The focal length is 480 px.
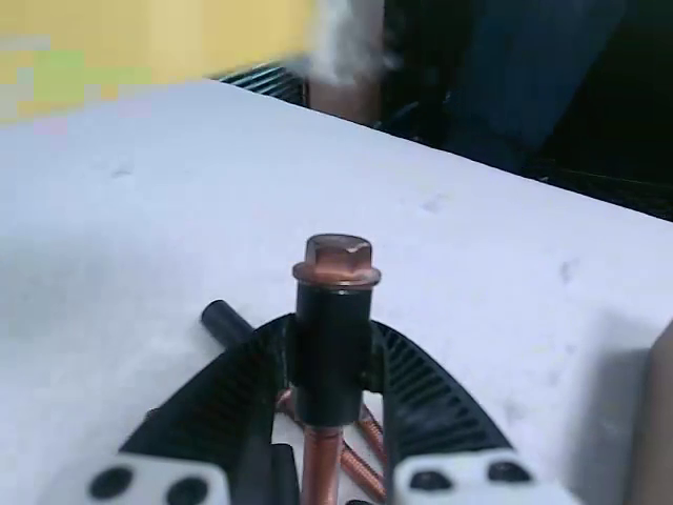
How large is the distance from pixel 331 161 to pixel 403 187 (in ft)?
0.226

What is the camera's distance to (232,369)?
0.106 m

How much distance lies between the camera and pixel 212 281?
11.36 inches

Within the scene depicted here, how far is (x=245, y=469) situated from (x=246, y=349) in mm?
35

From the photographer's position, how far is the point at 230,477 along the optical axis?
7.7cm

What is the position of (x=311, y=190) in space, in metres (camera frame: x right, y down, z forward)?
(-0.015, -0.044, 0.370)

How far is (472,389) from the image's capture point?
0.762ft

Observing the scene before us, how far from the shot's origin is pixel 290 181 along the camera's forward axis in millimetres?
379

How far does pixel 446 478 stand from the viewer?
7.6 cm

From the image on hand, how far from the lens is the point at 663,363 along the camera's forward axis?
0.220 meters

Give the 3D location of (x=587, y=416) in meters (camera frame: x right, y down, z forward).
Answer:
(0.119, 0.079, 0.223)

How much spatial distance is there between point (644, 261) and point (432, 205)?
144mm

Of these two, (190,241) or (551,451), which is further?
(190,241)

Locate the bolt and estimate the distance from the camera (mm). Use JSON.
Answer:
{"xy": [337, 262], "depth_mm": 115}

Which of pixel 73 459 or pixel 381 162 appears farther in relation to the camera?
pixel 381 162

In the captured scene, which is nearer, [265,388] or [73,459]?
[265,388]

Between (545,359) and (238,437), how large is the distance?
210 mm

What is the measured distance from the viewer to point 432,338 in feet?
0.844
